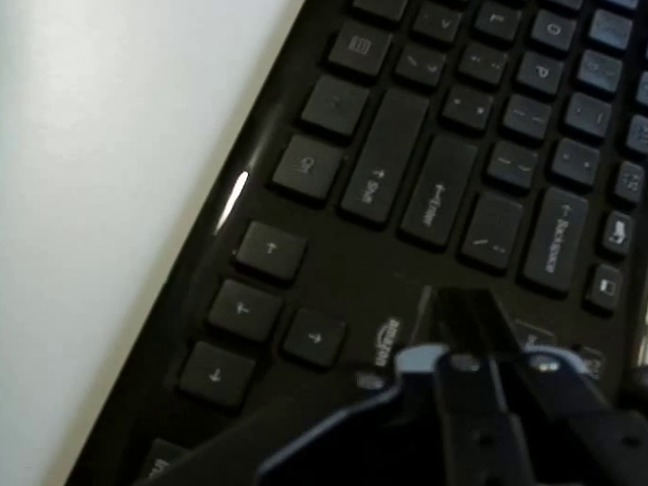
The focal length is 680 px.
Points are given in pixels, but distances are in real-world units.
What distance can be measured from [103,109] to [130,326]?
2.80 inches

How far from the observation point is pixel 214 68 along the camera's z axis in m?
0.231

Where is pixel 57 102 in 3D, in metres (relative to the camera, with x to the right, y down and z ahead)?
(-0.083, -0.044, 0.217)

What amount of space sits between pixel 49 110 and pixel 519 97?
5.88 inches

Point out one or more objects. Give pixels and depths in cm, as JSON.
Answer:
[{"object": "arrow keys", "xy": [243, 311], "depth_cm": 18.6}]

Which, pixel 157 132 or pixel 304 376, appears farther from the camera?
pixel 157 132

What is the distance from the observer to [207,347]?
0.595 feet

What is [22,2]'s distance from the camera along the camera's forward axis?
0.228m

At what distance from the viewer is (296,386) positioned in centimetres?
18.2

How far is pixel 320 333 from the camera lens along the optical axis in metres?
0.186

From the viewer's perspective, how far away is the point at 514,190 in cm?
21.2

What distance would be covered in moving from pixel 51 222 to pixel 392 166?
102mm

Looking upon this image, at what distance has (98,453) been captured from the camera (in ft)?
0.562

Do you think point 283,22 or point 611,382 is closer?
point 611,382

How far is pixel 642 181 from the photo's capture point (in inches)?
8.56

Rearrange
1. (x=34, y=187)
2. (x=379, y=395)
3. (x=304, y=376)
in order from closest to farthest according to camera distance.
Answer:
(x=379, y=395) → (x=304, y=376) → (x=34, y=187)

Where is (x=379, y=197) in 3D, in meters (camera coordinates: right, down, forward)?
(0.017, -0.014, 0.204)

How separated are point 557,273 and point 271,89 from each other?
0.105 m
